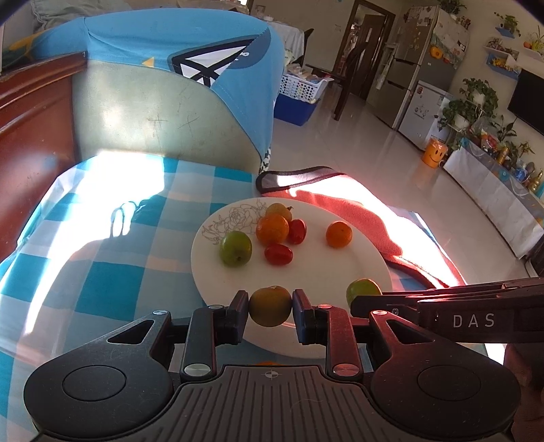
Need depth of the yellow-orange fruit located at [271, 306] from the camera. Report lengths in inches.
5.3 in
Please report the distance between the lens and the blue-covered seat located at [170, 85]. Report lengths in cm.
27.8 cm
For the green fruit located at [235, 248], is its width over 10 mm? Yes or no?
yes
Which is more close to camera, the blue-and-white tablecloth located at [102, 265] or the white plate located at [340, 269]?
the blue-and-white tablecloth
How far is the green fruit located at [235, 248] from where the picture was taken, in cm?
22.0 cm
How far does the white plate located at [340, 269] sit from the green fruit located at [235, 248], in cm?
11.3 cm
